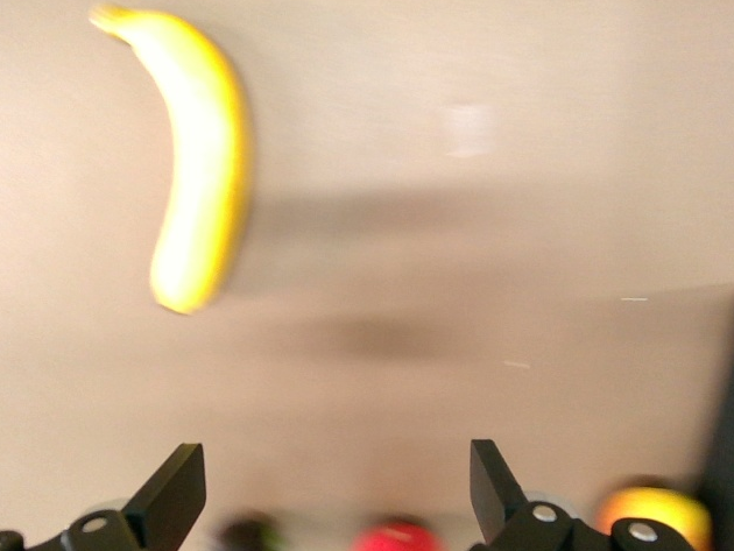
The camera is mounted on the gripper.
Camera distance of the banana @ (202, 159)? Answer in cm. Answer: 27.8
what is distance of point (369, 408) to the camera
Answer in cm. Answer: 34.4
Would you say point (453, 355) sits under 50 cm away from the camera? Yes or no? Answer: yes
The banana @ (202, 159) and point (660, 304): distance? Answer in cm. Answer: 31.4
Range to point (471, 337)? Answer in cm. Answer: 32.0
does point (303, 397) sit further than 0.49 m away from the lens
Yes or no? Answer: no
